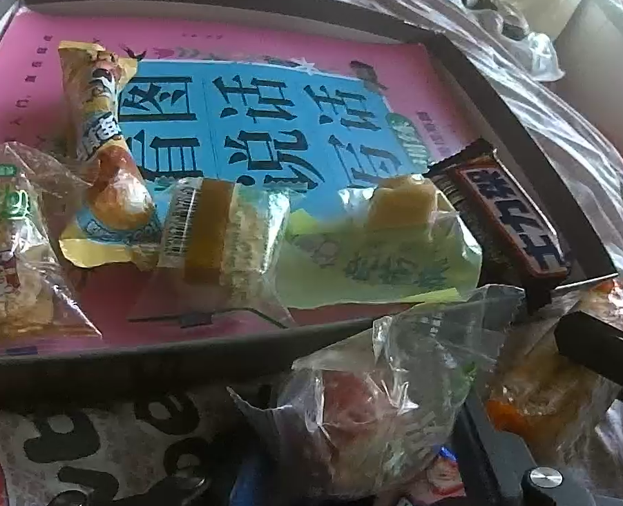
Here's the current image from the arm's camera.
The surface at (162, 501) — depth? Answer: Approximately 0.068 meters.
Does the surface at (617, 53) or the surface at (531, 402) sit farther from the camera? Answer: The surface at (617, 53).
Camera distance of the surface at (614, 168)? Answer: Approximately 0.331 meters.
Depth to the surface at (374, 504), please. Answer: Approximately 0.099 meters.
